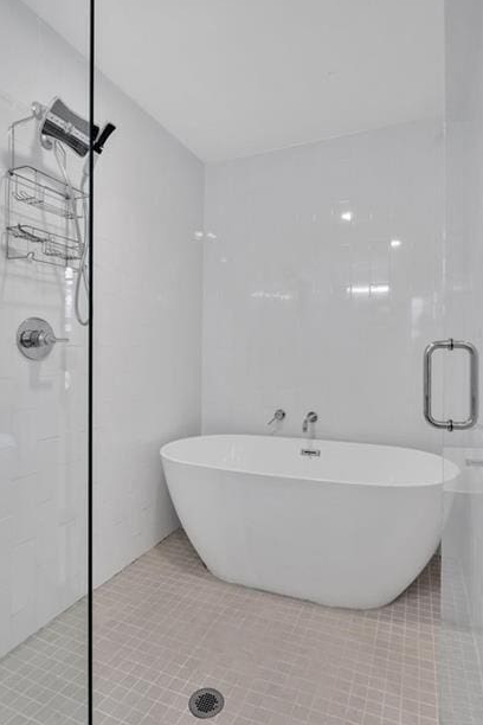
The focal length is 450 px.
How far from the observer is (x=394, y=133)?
9.38 feet

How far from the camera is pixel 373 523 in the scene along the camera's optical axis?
199cm

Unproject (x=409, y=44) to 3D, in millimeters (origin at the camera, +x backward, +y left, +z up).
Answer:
(-2079, -779, 1479)

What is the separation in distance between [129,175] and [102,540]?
200 cm

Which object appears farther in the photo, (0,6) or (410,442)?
(410,442)

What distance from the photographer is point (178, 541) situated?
2865mm

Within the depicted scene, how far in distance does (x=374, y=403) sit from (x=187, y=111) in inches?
83.7

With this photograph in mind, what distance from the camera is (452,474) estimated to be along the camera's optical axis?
1.53 meters

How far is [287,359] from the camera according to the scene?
312cm

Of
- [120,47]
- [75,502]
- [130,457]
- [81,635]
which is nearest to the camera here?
[81,635]

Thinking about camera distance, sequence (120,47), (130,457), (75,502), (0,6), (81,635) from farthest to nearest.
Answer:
(130,457) → (120,47) → (0,6) → (75,502) → (81,635)

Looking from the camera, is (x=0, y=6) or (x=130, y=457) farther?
(x=130, y=457)

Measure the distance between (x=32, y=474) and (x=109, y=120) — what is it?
1910 mm

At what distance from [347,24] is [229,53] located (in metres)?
0.56

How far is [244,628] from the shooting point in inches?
78.5

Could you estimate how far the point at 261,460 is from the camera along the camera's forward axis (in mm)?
3012

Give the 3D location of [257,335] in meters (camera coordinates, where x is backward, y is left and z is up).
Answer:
(-3.21, -0.11, 0.19)

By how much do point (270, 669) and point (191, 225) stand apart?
265cm

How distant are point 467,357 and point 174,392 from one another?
6.50ft

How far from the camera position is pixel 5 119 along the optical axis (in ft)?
4.90

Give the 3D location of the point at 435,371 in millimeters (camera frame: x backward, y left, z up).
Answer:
(-2730, -1171, -53)

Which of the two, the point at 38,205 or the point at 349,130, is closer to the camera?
the point at 38,205

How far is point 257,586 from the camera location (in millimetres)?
2284
